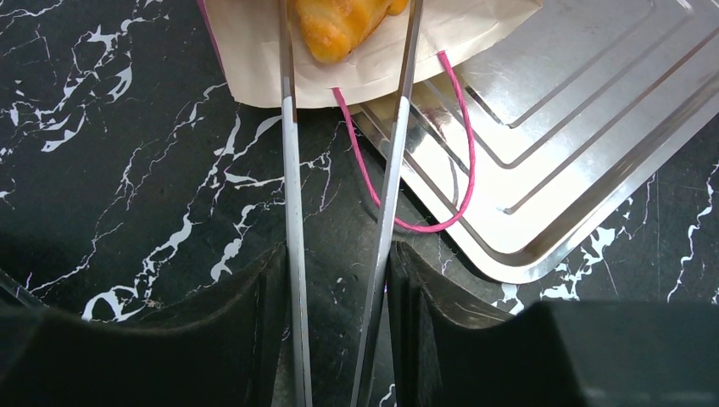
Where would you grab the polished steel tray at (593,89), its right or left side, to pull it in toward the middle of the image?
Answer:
Left.
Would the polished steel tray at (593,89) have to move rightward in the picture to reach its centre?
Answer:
No.
